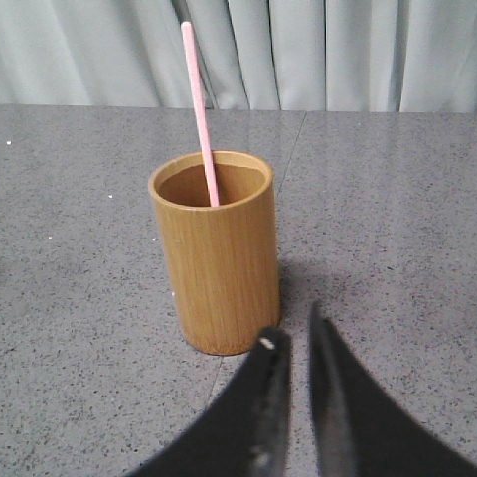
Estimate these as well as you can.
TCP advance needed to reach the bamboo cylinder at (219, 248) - 19 cm
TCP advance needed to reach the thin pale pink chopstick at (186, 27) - 23 cm
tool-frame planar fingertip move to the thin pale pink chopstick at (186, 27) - left by 7 cm / up by 8 cm
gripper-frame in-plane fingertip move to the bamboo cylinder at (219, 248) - left by 5 cm / down by 5 cm
